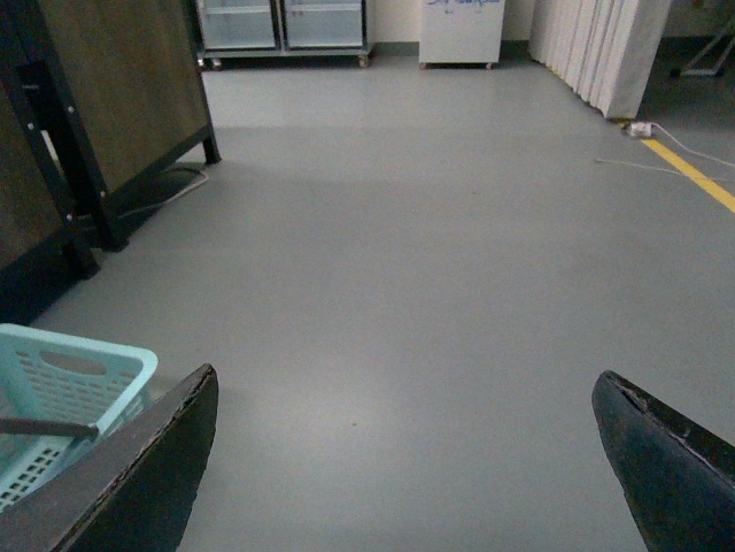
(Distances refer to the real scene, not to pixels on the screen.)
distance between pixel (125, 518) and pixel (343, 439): 65.9 centimetres.
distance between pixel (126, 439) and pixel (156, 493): 1.0 centimetres.
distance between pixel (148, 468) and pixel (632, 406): 8.7 centimetres.
